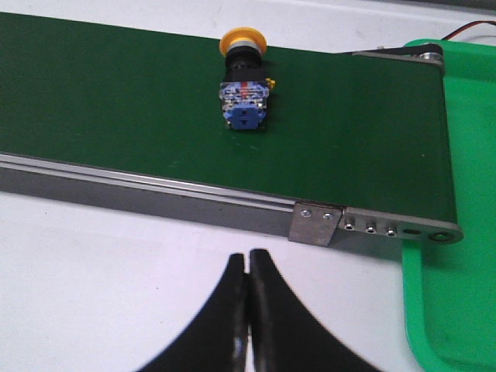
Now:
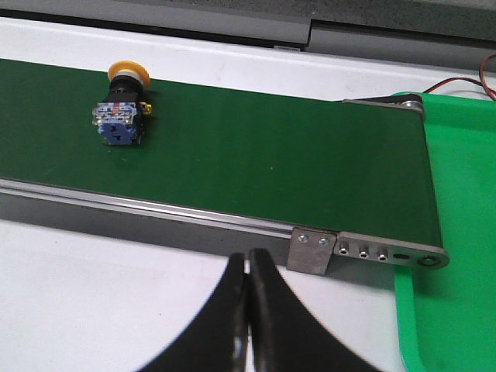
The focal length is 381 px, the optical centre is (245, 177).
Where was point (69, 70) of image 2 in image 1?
[46, 21]
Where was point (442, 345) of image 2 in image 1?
[450, 318]
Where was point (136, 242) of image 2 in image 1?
[130, 212]
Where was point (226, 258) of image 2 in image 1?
[225, 229]
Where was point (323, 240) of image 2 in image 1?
[327, 215]
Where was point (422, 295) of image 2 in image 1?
[431, 268]
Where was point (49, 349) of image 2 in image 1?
[45, 325]
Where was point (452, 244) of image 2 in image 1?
[465, 211]
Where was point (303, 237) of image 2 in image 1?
[306, 212]
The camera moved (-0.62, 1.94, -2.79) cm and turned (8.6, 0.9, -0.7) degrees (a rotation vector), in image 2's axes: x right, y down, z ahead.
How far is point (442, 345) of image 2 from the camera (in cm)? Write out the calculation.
Same point in image 1: (450, 318)
Lens distortion: small
Corrected for the turn = (450, 318) rotated by (-8.6, -0.9, 0.7) degrees = (454, 389)
Disparity in y = 389 - 345 = 44 px
Pixels from centre = 389 - 177 = 212 px
Depth = (focal length × move down - pixels from centre × move ahead) / disparity = (381 × 1.94 - 212 × (-2.79)) / 44 = (739.14 - (-591.48)) / 44 = 1330.62 / 44 = 30.2 cm
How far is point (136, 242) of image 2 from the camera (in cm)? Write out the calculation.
Same point in image 1: (130, 212)
Lens distortion: small
Corrected for the turn = (130, 212) rotated by (-8.6, -0.9, 0.7) degrees = (120, 270)
Disparity in y = 270 - 242 = 28 px
Pixels from centre = 270 - 177 = 93 px
Depth = (focal length × move down - pixels from centre × move ahead) / disparity = (381 × 1.94 - 93 × (-2.79)) / 28 = (739.14 - (-259.47)) / 28 = 998.61 / 28 = 35.7 cm
